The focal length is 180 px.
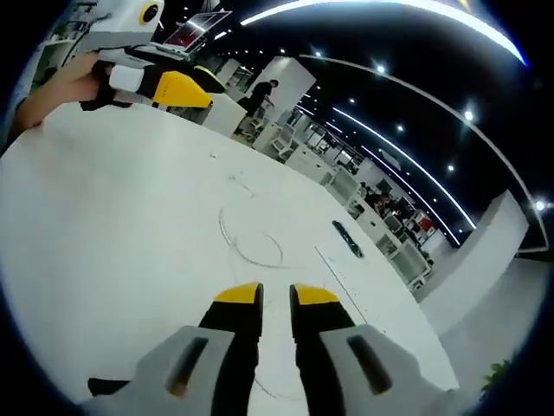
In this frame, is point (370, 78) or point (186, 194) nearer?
point (186, 194)

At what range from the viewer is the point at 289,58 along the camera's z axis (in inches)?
139.99

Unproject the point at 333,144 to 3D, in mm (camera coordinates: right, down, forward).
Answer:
(1612, -1745, 4766)

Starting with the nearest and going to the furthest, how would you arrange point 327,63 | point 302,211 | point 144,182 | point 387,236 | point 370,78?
point 144,182, point 302,211, point 387,236, point 370,78, point 327,63

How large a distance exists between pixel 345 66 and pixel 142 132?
13.819 feet

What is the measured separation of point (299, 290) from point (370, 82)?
423.0cm

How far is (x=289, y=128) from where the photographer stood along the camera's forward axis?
315.7cm

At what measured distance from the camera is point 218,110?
1.71m

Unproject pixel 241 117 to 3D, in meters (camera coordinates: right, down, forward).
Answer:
(-0.391, -1.011, 1.883)

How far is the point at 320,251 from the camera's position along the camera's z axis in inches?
14.81

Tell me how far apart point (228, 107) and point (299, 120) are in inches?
141.69

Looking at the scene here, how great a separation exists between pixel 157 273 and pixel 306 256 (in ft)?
0.83

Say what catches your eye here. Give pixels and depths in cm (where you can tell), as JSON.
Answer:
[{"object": "strap", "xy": [109, 386]}, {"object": "thin white earphone wire", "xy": [246, 257]}, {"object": "long white strip", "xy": [331, 272], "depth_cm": 33.6}]

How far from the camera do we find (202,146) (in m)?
0.39

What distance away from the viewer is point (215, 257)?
0.19 meters

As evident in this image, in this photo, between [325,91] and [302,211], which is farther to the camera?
[325,91]

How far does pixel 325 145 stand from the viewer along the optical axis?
4836 mm

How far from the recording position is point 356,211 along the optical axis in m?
2.33
